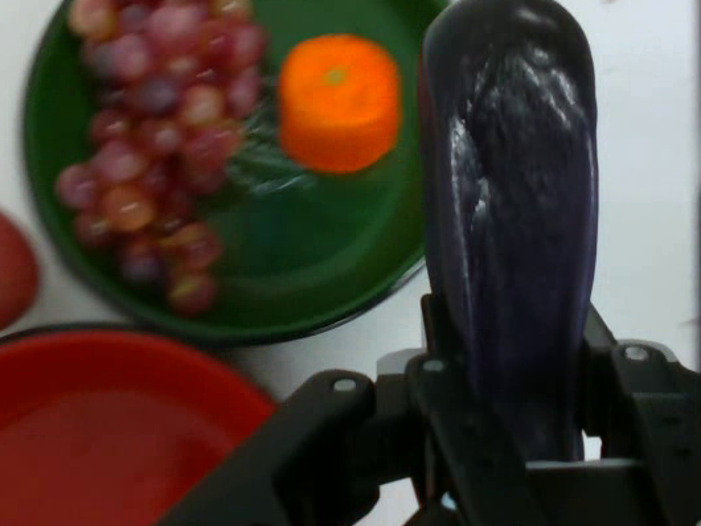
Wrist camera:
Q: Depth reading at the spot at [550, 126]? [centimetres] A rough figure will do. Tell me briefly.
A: About 16 cm.
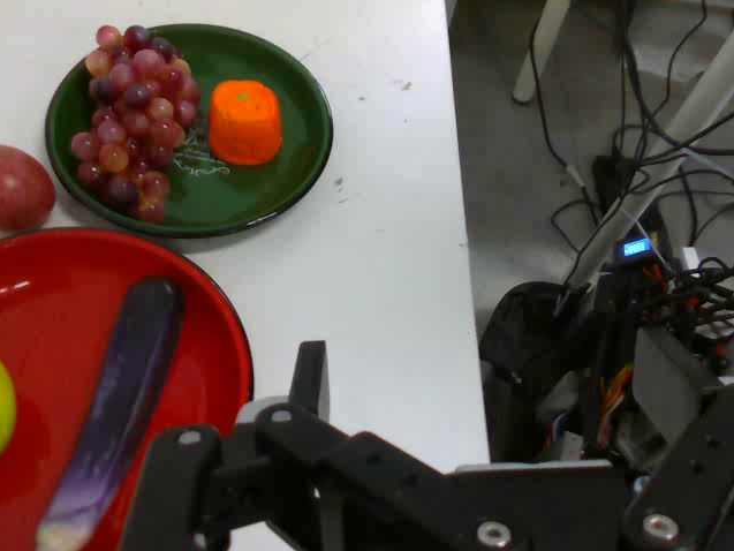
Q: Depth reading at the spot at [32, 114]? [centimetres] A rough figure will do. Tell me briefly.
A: About 58 cm.
